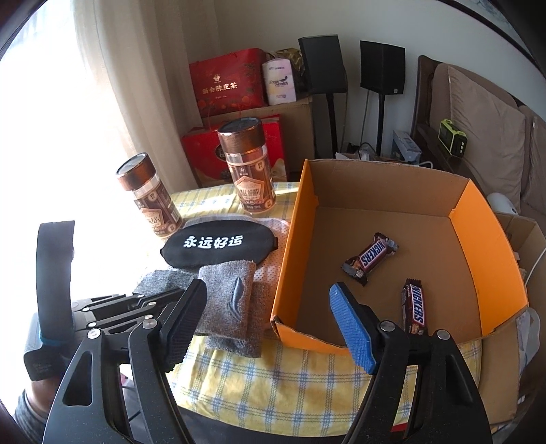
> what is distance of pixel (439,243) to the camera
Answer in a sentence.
Looking through the camera, pixel (439,243) is about 10.2 inches away.
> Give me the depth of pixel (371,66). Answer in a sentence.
The photo places pixel (371,66) at a depth of 22.0 inches.
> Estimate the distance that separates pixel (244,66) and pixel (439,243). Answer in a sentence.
The estimated distance from pixel (439,243) to pixel (244,66) is 26.4 inches.
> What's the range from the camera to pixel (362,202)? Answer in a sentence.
Along the camera's viewing axis, pixel (362,202) is 12.8 inches out.
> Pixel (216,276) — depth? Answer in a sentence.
Pixel (216,276) has a depth from the camera of 9.0 inches.
